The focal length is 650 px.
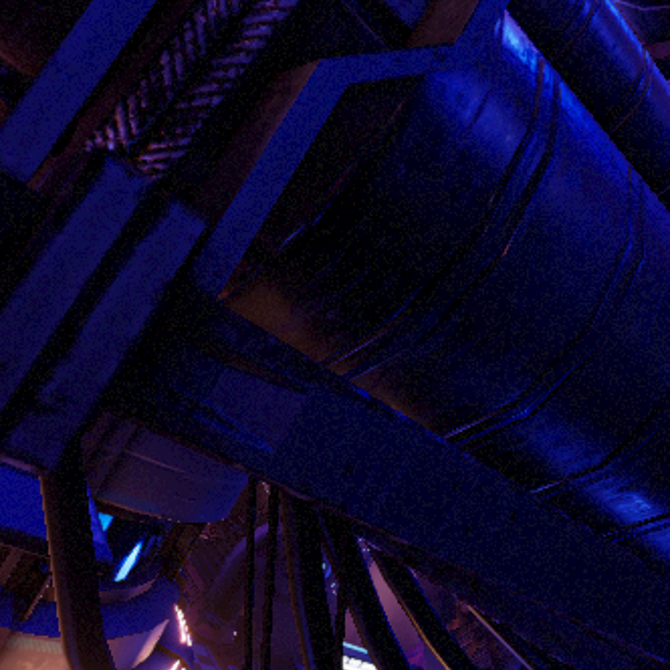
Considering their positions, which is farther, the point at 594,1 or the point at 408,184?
the point at 594,1

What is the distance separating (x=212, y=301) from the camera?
0.93 metres

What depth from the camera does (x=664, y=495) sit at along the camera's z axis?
228 centimetres

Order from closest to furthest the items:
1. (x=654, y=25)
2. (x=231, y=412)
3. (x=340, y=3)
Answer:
(x=231, y=412) → (x=340, y=3) → (x=654, y=25)

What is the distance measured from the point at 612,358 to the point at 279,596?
4046cm

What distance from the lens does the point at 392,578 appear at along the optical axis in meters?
2.91

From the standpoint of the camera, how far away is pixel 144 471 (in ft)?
28.4

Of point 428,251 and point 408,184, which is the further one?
point 428,251

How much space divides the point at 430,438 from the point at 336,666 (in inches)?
61.8

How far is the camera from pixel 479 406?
185 centimetres

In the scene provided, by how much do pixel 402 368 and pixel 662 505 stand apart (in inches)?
49.4

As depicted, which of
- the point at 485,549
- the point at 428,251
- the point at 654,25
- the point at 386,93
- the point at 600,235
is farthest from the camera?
the point at 654,25

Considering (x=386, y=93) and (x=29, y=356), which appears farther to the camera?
(x=386, y=93)

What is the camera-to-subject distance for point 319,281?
148 cm

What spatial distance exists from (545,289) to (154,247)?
1.16 meters

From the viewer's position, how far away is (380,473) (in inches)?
44.5

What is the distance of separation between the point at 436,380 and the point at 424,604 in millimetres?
1674

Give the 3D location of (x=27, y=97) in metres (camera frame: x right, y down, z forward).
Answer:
(-0.37, -0.29, 0.77)

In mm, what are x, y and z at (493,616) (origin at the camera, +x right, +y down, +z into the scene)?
(550, 954, 2294)

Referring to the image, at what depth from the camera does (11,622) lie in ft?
26.5

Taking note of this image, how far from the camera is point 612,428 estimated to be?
79.1 inches

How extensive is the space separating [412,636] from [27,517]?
171ft

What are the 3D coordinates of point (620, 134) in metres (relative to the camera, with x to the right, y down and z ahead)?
(1.32, -0.93, 2.85)
